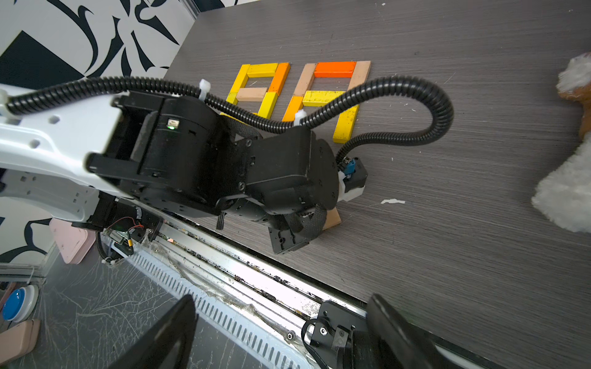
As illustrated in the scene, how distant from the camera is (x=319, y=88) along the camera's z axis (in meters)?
0.464

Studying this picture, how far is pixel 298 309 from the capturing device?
13.17 inches

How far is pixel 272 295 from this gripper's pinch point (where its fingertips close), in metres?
0.296

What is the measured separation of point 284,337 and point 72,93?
1.221 feet

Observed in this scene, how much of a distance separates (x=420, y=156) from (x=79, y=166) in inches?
16.14

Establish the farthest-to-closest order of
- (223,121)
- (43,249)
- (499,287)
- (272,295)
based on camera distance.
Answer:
(43,249) > (272,295) > (499,287) > (223,121)

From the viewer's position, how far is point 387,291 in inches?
11.64

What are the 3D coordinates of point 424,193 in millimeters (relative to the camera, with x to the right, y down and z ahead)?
(214, 10, 316)

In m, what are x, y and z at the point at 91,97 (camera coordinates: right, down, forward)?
(-0.150, -0.064, 0.159)

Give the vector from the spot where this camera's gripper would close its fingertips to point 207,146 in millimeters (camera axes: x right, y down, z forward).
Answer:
(-64, -81, 71)

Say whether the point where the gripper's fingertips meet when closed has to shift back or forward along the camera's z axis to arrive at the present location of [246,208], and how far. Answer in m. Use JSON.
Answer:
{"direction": "forward", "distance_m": 0.096}

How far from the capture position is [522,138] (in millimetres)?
289

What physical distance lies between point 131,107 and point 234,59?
1.867 ft

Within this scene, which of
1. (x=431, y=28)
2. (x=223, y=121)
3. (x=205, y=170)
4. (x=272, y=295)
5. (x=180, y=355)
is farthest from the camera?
(x=431, y=28)

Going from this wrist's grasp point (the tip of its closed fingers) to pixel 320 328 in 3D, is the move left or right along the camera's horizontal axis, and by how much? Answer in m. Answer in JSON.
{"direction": "right", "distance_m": 0.050}

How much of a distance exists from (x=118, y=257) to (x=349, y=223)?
580 millimetres

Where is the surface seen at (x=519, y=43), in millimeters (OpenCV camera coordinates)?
(376, -214, 330)

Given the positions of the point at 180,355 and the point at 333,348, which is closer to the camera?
the point at 180,355

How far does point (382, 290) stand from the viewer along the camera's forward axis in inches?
11.75

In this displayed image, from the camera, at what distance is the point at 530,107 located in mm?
297

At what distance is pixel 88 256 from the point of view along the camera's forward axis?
60.0 centimetres

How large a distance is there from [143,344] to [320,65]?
20.42 inches

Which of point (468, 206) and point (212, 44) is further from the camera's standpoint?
point (212, 44)

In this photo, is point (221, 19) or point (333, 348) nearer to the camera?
point (333, 348)

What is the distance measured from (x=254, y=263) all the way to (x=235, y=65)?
0.536 metres

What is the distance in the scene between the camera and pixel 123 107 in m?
0.157

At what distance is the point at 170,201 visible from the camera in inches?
5.85
